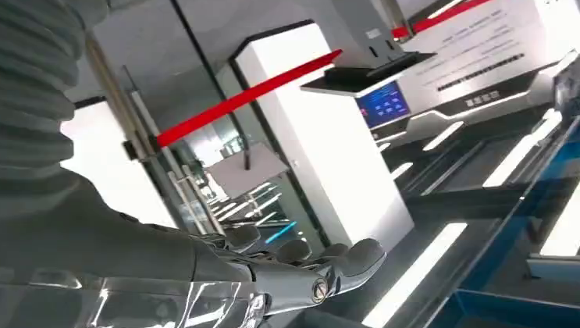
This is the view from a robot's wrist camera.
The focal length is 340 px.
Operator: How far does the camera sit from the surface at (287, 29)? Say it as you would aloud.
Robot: eleven feet
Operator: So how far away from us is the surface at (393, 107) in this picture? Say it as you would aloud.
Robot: nineteen feet
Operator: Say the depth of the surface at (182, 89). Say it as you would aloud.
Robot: twelve feet
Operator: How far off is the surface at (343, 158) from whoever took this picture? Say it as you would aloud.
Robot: twelve feet
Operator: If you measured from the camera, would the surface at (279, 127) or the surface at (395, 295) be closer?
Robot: the surface at (395, 295)
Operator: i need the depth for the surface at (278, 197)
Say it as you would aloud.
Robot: fourteen feet
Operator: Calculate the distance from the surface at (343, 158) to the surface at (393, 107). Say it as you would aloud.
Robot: nine feet
